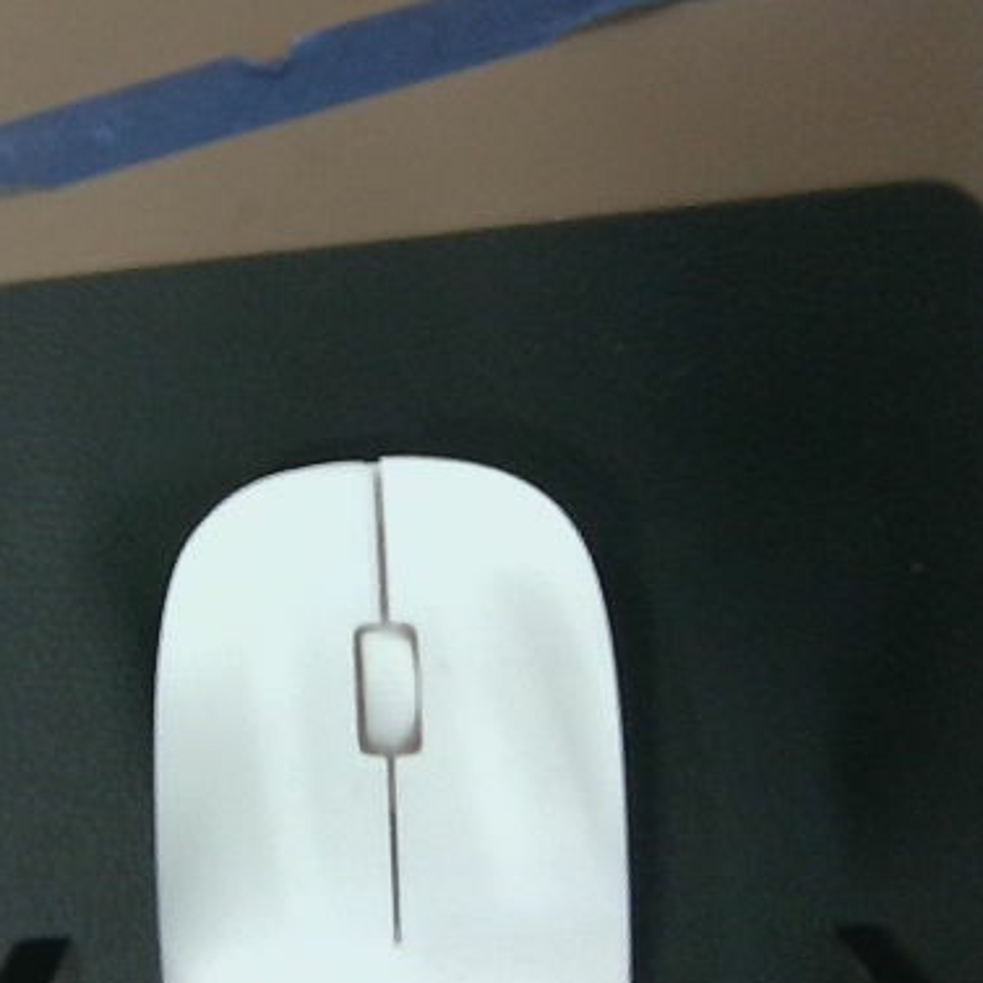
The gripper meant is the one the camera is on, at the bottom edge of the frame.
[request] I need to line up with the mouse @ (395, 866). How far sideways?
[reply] left: 0.7cm
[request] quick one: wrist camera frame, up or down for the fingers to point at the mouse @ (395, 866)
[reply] up
